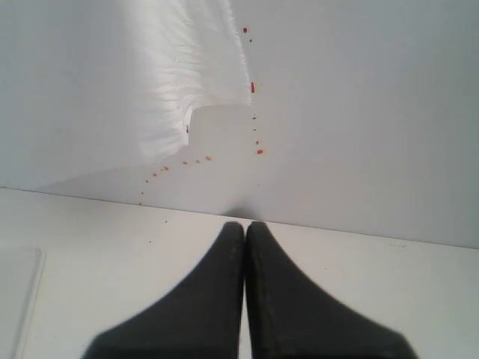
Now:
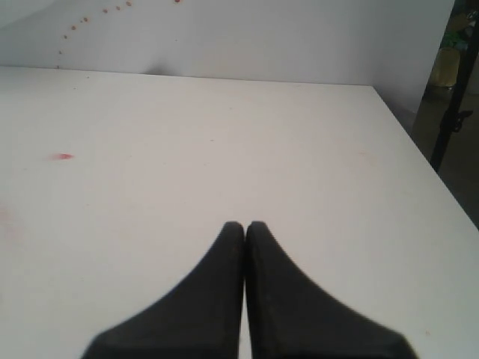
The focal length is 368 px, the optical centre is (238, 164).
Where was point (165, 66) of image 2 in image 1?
[244, 211]
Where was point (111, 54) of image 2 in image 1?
[189, 197]
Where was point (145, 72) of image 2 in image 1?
[223, 213]
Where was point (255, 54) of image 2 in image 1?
[345, 207]
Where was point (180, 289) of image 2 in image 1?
on the gripper
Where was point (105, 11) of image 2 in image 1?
[185, 163]
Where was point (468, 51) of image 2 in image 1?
out of view
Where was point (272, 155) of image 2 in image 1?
out of view
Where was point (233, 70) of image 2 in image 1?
[318, 220]
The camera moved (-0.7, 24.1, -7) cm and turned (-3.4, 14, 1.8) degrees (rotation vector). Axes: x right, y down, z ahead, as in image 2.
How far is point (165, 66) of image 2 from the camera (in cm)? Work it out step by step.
Same point in image 1: (244, 211)
Lens distortion: small
With the camera's turn undone = (244, 211) rotated by (3.4, -14, -1.8) degrees = (154, 191)
Parallax in y = 191 - 66 = 125 px
Pixels from centre = 191 - 164 = 27 px
Depth = (focal length × move down - pixels from centre × move ahead) / parallax = (368 × 24.1 - 27 × (-7)) / 125 = (8868.8 - (-189)) / 125 = 9057.8 / 125 = 72.5 cm
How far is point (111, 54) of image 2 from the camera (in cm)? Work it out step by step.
Same point in image 1: (189, 197)
Lens distortion: small
With the camera's turn undone = (189, 197) rotated by (3.4, -14, -1.8) degrees = (94, 180)
Parallax in y = 180 - 54 = 126 px
Pixels from centre = 180 - 164 = 16 px
Depth = (focal length × move down - pixels from centre × move ahead) / parallax = (368 × 24.1 - 16 × (-7)) / 126 = (8868.8 - (-112)) / 126 = 8980.8 / 126 = 71.3 cm
